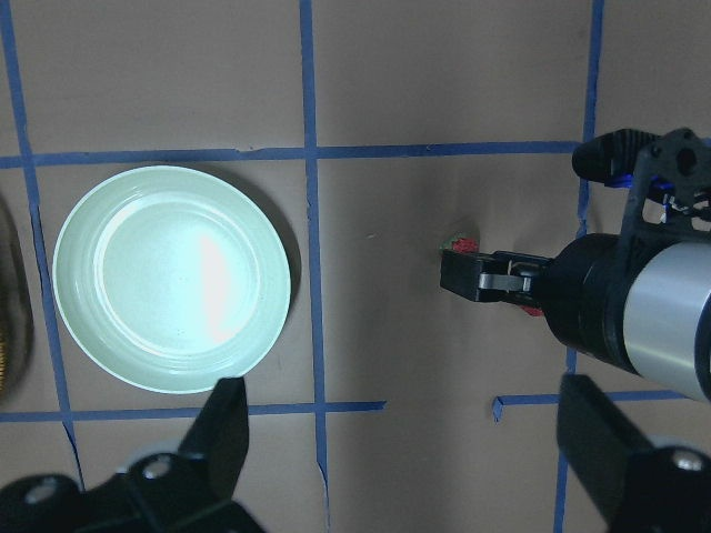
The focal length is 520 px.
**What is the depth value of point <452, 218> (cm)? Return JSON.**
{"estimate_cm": 45.5}

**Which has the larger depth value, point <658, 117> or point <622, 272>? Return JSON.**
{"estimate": "point <658, 117>"}

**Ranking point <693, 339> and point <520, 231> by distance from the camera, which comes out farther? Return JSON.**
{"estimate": "point <520, 231>"}

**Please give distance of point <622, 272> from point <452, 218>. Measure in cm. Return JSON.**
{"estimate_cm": 21.4}

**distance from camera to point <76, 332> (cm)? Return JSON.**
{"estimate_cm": 44.5}

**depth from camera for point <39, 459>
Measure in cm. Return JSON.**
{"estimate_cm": 49.3}

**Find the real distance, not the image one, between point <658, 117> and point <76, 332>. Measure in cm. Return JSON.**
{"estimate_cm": 53.1}

